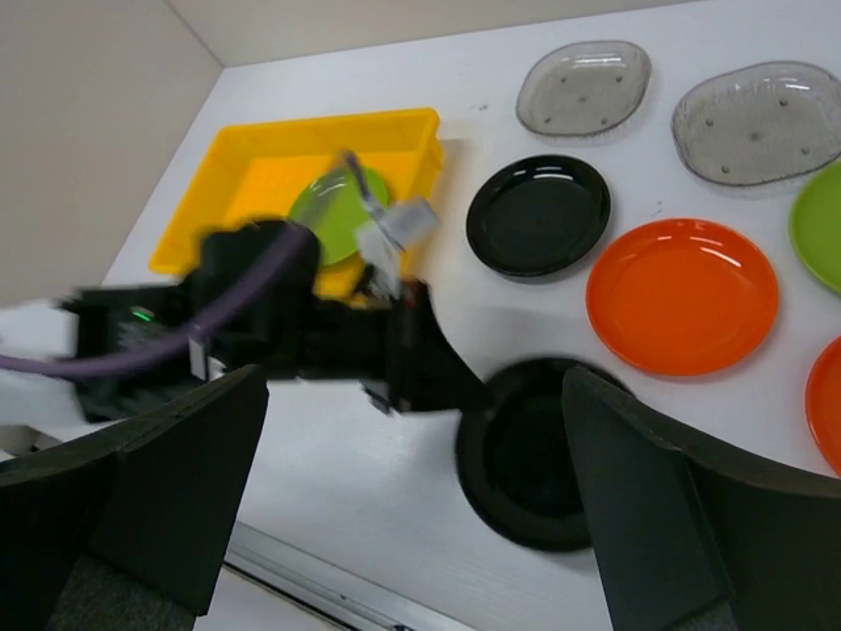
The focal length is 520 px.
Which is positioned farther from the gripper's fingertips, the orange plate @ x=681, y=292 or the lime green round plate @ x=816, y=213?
the lime green round plate
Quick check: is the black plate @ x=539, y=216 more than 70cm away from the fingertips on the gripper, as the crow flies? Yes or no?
no
